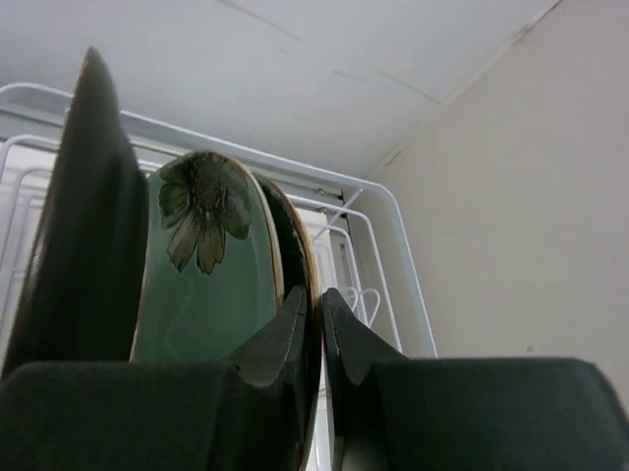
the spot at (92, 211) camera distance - 10.8 cm
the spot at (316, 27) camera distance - 34.0 cm
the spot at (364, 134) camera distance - 47.1 cm
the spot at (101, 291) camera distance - 11.0 cm
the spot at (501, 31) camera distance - 37.1 cm
